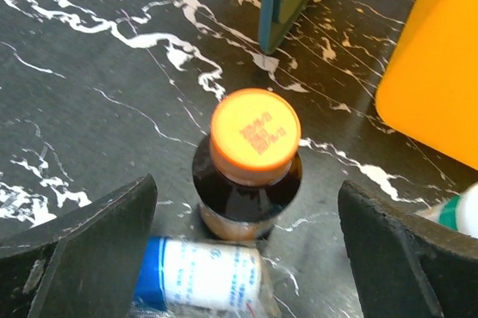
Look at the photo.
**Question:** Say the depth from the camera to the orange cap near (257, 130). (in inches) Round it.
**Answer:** roughly 4 in

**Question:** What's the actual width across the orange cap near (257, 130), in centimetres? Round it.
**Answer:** roughly 3 cm

